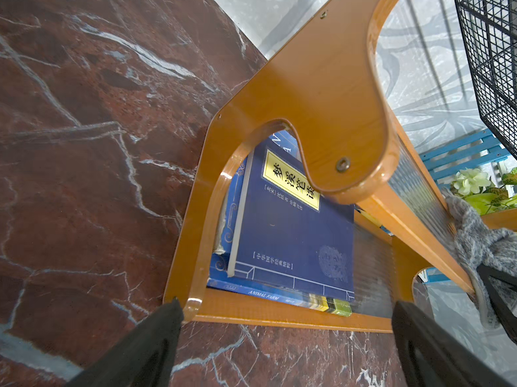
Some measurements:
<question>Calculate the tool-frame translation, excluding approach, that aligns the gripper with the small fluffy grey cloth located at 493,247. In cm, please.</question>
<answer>29.8 centimeters right and 12.7 centimeters down.</answer>
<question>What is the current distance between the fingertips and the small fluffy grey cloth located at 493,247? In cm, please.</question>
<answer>37.3 centimeters.</answer>
